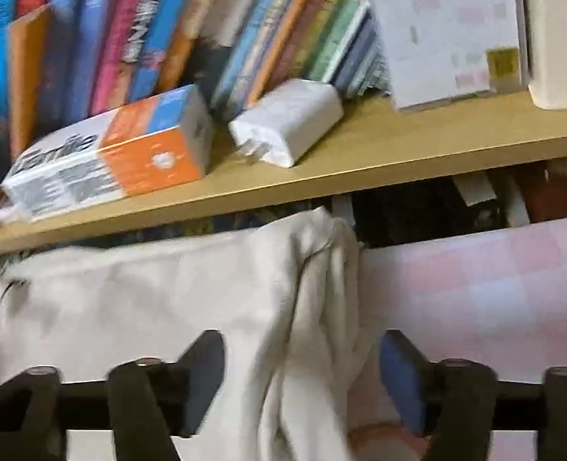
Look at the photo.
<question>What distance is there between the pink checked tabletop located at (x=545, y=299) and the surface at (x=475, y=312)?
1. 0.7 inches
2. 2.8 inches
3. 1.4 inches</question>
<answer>3</answer>
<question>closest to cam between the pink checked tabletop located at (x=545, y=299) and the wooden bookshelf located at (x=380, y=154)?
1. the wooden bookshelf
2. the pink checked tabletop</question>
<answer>2</answer>
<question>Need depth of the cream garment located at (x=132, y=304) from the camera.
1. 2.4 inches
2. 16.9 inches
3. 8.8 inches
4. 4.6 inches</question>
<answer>3</answer>
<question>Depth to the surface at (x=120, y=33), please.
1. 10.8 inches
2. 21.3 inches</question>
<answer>1</answer>
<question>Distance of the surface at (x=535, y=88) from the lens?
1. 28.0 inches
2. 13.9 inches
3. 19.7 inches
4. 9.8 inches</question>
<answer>4</answer>
